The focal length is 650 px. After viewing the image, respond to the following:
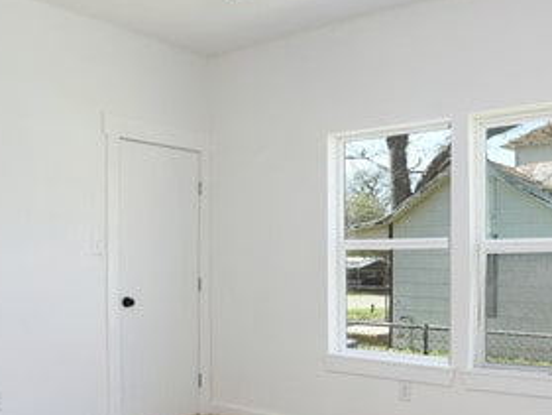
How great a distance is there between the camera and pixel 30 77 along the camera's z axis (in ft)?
13.2

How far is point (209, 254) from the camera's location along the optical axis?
503 centimetres

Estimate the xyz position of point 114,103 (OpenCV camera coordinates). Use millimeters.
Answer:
(-1086, -687, 4501)

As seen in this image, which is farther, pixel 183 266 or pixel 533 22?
pixel 183 266

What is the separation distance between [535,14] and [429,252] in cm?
144

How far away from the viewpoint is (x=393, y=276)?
4153mm

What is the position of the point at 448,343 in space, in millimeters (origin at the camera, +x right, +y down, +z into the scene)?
(1044, 822, 3819)

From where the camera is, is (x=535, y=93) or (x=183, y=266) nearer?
(x=535, y=93)

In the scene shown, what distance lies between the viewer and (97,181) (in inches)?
171

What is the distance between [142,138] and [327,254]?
154 centimetres

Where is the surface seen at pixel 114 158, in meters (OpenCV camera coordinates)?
(-1.09, -0.32, 4.45)

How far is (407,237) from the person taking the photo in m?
4.09

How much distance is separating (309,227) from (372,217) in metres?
0.44

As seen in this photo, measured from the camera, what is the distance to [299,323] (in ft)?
14.6

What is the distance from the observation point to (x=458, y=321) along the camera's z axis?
3725 mm

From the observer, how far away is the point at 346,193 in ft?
14.6

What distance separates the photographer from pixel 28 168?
157 inches

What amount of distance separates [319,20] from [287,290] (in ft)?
5.93

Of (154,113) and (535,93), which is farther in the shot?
(154,113)

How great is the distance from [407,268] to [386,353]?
574 mm

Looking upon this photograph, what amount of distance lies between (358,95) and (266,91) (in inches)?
31.4
